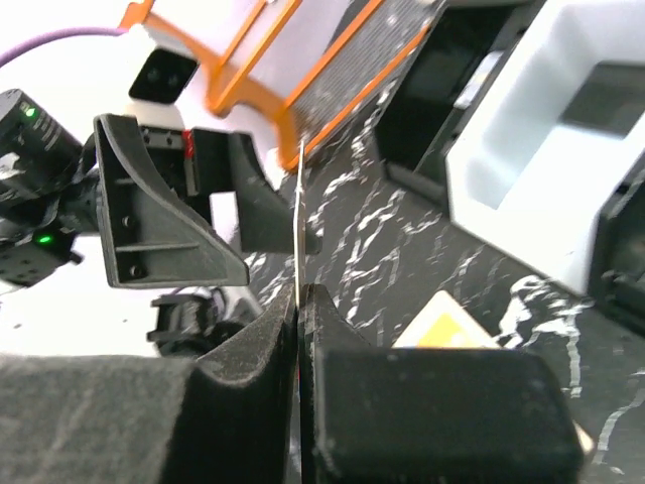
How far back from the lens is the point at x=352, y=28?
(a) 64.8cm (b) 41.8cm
(a)
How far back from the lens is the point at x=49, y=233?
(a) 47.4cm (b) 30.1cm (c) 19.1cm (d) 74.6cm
(b)
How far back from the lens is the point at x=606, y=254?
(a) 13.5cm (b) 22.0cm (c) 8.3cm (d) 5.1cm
(b)
